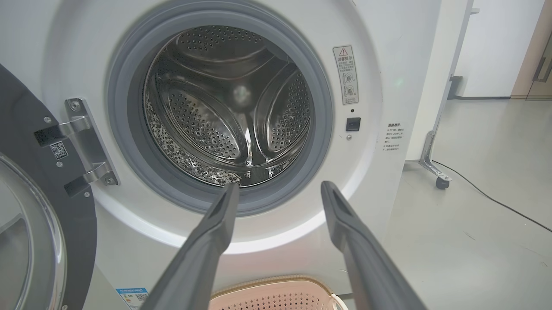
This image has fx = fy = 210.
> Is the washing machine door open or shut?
The door is open.
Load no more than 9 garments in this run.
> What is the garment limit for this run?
9 garments
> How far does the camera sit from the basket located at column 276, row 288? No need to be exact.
about 0.43 m
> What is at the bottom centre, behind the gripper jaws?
A pale pink or beige basket
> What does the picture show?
A two-jawed gripper is held in front of a white front-loading appliance with a metal drum, with a light-coloured basket below.
